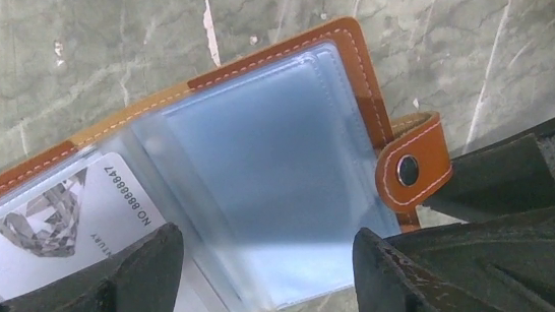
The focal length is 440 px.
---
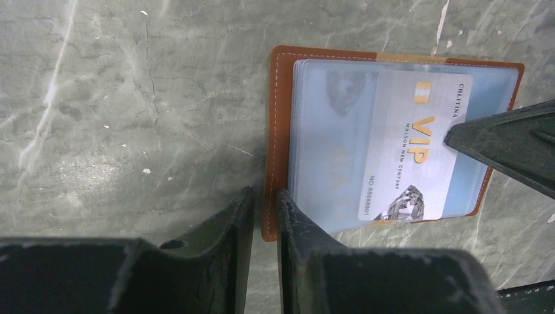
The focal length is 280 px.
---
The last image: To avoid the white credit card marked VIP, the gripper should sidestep left.
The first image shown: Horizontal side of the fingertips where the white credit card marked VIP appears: left
